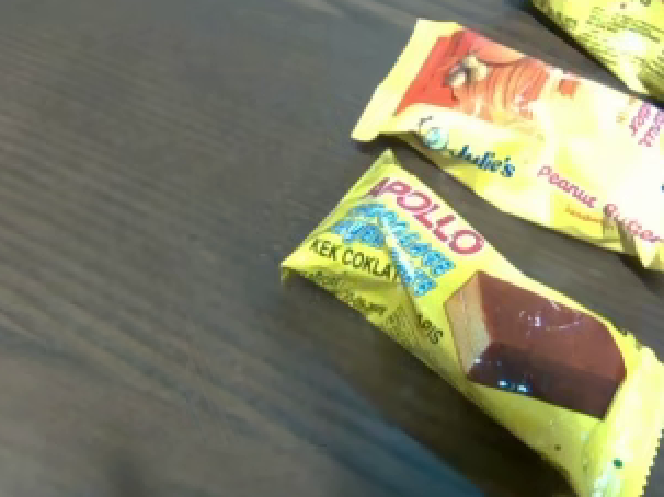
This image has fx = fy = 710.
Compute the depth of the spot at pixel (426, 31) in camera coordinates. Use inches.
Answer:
10.8
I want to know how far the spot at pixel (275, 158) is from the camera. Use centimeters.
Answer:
24.9
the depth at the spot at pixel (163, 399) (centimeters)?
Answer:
19.3
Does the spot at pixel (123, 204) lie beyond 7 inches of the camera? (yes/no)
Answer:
Yes.
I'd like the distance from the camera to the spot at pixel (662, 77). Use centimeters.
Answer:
29.0
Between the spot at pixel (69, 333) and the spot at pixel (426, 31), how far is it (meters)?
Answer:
0.169
